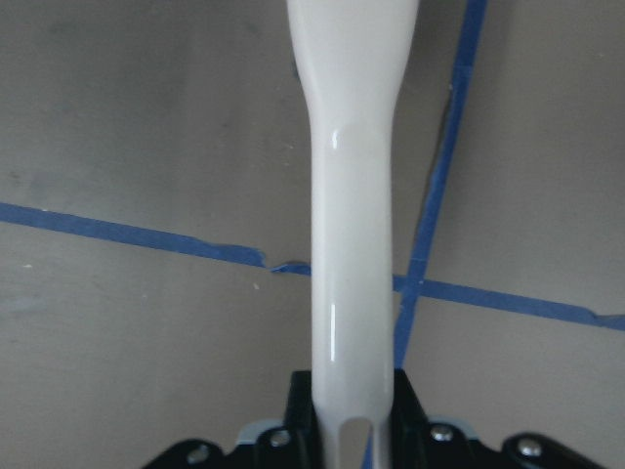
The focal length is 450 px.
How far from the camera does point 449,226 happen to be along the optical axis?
243 mm

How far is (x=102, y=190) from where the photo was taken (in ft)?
0.768

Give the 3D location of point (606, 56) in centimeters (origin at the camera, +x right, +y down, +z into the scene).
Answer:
(14.7, -8.9, 22.8)

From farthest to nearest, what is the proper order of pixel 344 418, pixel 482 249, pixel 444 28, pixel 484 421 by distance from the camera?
pixel 484 421, pixel 482 249, pixel 444 28, pixel 344 418

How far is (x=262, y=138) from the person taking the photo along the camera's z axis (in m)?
0.232

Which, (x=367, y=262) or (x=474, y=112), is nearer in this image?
(x=367, y=262)

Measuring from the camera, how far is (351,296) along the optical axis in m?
0.130

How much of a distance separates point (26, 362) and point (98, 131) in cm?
13.6

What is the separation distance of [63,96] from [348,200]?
0.175m

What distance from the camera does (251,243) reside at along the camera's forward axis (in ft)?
0.796

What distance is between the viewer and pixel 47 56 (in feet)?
0.723

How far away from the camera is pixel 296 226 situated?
0.792 ft

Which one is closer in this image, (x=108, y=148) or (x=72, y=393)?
(x=108, y=148)

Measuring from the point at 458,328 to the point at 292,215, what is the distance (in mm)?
114

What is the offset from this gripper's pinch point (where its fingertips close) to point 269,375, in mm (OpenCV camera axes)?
(-39, 22, 99)

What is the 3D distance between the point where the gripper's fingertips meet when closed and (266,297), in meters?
0.100

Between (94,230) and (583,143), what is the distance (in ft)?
0.859

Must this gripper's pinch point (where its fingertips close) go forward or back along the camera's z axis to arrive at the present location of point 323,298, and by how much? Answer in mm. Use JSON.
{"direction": "back", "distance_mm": 28}

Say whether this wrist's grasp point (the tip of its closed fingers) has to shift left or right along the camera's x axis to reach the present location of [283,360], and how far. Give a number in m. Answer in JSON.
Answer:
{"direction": "left", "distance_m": 0.030}

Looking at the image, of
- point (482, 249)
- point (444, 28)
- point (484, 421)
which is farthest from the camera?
point (484, 421)

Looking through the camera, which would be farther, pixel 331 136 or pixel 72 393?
pixel 72 393

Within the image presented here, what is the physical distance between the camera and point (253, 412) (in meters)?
0.262

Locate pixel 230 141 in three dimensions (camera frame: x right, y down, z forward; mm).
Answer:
(-45, -46, 232)

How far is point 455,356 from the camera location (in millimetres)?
259

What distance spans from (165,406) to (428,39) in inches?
9.61

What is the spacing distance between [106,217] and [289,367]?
0.423ft

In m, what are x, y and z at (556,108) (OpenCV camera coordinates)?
(0.123, -0.063, 0.232)
